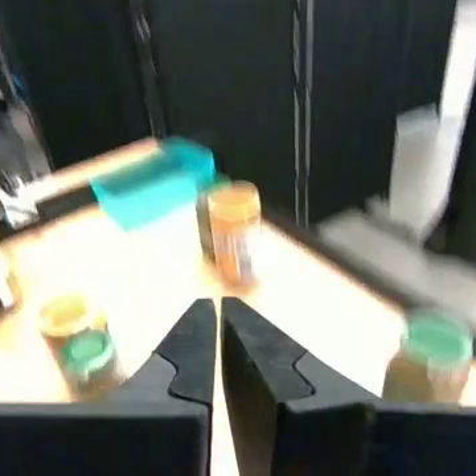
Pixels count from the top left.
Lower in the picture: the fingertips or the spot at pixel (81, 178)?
The fingertips.
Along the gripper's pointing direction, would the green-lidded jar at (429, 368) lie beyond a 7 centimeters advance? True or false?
True.
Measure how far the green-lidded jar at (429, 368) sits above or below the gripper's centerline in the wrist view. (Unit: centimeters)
down 12.6
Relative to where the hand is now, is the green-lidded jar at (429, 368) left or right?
right
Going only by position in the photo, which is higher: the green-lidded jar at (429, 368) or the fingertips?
The fingertips.
